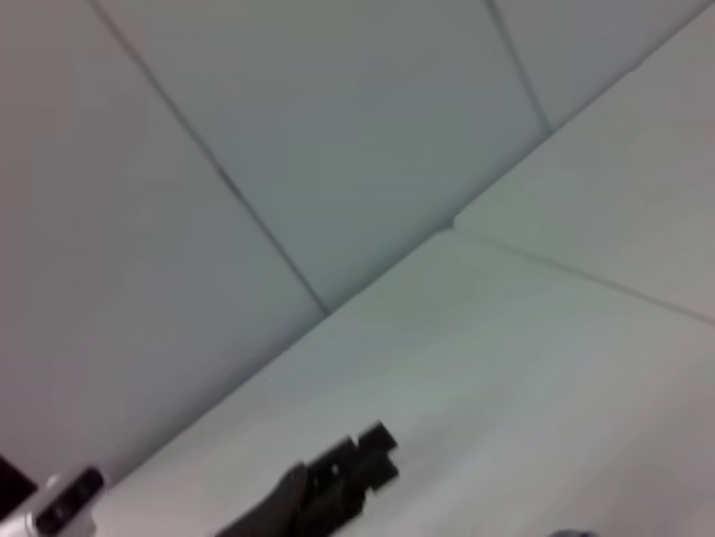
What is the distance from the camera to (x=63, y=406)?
0.76 meters

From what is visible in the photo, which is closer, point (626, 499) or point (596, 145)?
point (626, 499)

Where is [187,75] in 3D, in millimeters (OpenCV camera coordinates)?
(-179, -196, 688)

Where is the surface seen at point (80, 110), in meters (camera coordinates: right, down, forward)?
(-0.273, -0.154, 0.658)

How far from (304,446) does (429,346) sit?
0.519 feet

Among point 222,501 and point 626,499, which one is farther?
point 222,501

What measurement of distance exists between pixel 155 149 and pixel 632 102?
0.57 meters

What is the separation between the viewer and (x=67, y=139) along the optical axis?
66.2 cm

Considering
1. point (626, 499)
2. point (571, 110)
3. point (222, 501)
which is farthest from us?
point (571, 110)

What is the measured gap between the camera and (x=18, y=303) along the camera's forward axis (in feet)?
2.29

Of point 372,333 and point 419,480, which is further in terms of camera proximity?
point 372,333

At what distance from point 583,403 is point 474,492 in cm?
10.8

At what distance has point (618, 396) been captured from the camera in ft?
1.67

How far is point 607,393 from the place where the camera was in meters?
0.52

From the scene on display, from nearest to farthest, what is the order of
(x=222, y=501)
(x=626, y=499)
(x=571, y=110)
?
(x=626, y=499)
(x=222, y=501)
(x=571, y=110)

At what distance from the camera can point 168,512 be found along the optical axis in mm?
695

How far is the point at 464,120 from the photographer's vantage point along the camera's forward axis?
840 mm

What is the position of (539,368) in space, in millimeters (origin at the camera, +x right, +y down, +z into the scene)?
(147, 83, 575)

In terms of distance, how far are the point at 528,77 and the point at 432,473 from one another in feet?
1.75

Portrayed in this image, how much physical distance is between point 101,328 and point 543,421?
479mm

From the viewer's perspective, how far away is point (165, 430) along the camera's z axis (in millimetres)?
819

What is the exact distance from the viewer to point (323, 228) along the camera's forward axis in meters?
0.81

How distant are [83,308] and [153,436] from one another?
0.617ft
